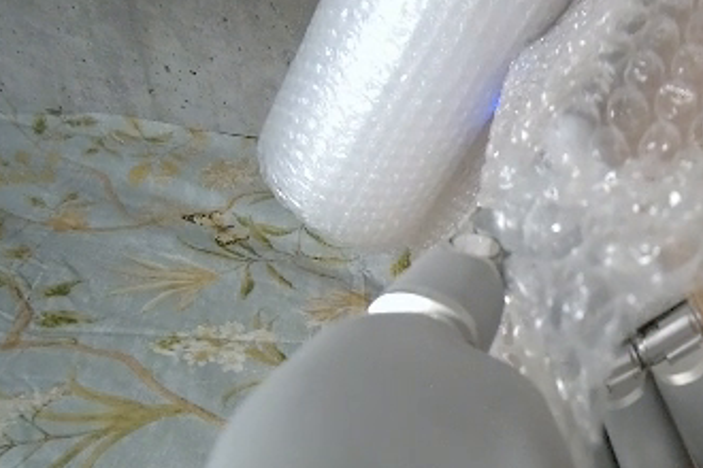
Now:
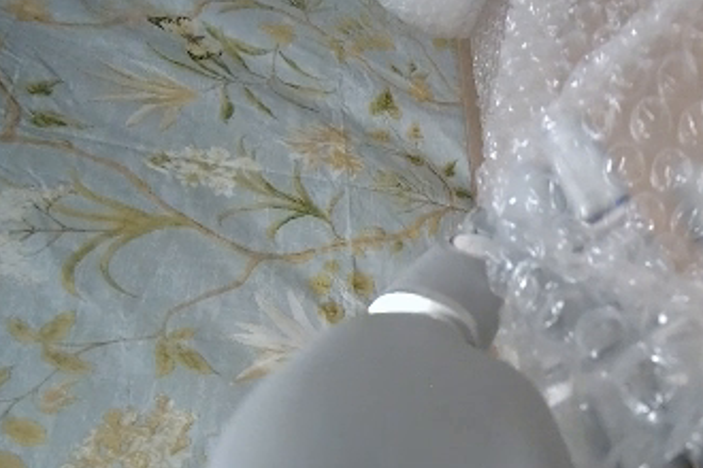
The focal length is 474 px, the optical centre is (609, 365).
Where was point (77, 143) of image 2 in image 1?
[84, 339]
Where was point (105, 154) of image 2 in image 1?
[111, 348]
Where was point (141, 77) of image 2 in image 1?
[165, 267]
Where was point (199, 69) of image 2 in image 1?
[224, 253]
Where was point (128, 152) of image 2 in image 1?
[137, 342]
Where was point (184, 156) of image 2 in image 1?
[195, 334]
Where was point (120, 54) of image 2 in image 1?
[147, 248]
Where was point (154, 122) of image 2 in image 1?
[170, 309]
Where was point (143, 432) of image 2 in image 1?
out of view
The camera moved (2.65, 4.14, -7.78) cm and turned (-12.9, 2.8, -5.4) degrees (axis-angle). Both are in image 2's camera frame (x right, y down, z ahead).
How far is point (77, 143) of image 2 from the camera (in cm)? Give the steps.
Match in image 1: (84, 339)
Lens distortion: small, but non-square pixels can throw off triangulation
Depth ≈ 49.9 cm
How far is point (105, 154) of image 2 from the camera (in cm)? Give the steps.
Match in image 1: (111, 348)
Lens distortion: small, but non-square pixels can throw off triangulation
Depth ≈ 50.7 cm
